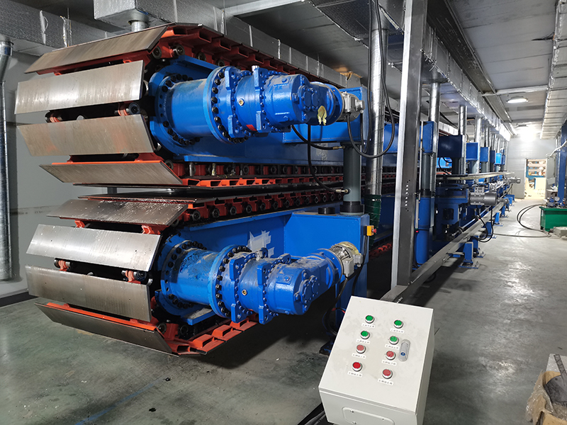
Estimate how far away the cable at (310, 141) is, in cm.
332.7
